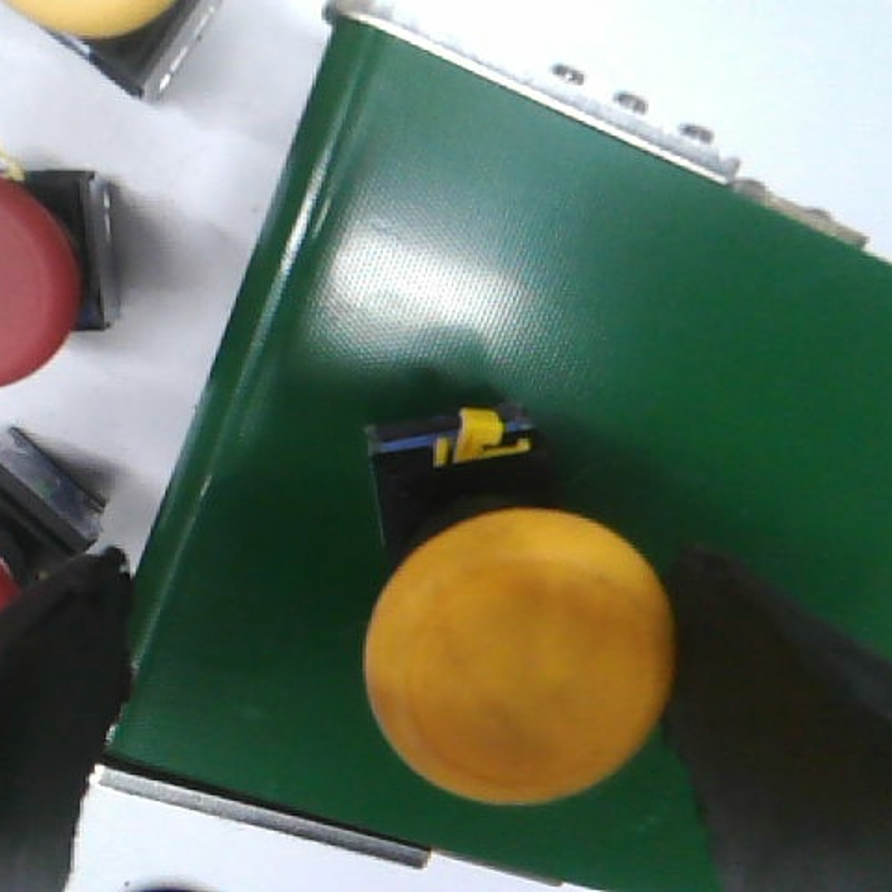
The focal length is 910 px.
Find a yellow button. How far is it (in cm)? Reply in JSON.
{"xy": [519, 645], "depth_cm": 11.8}
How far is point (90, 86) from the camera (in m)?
0.22
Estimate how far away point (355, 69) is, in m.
0.16
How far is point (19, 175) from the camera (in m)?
0.19
